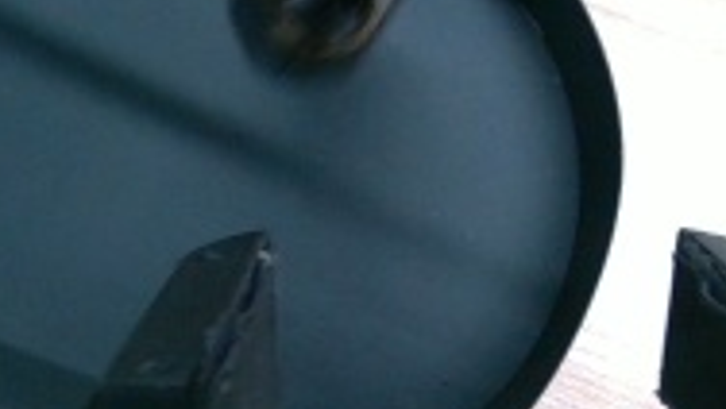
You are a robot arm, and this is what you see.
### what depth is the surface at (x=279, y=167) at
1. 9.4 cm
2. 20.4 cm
2

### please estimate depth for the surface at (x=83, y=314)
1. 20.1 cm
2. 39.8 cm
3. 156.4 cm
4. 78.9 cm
1

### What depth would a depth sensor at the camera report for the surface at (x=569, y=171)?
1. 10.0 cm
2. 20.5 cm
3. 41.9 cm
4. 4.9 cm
2

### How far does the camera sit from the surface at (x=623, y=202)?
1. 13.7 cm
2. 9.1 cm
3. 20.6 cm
3

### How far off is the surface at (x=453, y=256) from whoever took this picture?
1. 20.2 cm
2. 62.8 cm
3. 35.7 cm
1

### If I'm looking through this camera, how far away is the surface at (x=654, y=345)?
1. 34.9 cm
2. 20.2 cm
2

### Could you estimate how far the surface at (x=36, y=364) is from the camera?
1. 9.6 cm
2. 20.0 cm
2

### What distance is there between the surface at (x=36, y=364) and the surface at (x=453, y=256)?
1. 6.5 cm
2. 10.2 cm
2

